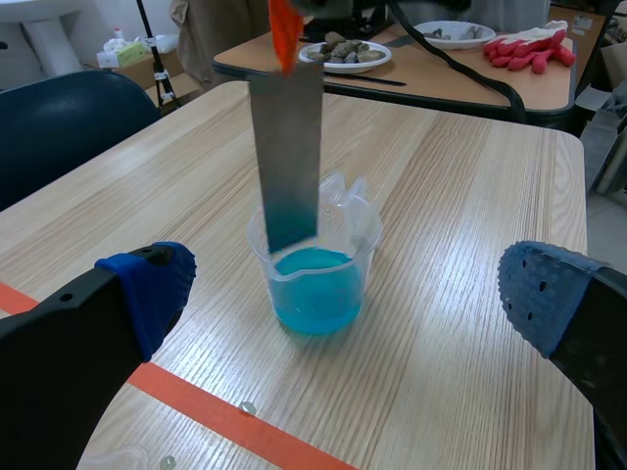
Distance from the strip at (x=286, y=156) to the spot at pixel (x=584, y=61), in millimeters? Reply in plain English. The estimated distance from the strip at (x=286, y=156) to the spot at pixel (x=584, y=61) is 1184 millimeters.
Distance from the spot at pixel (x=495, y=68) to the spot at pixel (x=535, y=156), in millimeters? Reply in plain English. The estimated distance from the spot at pixel (x=495, y=68) to the spot at pixel (x=535, y=156) is 320 millimeters.
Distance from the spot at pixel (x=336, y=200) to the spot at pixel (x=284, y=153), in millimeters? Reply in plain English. The estimated distance from the spot at pixel (x=336, y=200) to the spot at pixel (x=284, y=153) is 95 millimeters.
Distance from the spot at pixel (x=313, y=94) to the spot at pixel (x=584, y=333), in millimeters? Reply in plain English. The estimated distance from the spot at pixel (x=313, y=94) to the spot at pixel (x=584, y=333) is 165 millimeters.
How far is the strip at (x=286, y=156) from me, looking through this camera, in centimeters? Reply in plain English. Seen from the camera, the strip at (x=286, y=156) lies at a depth of 22.5 centimeters.
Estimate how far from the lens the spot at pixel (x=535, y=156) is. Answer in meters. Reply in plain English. In camera coordinates, the spot at pixel (x=535, y=156) has a depth of 0.492 meters.
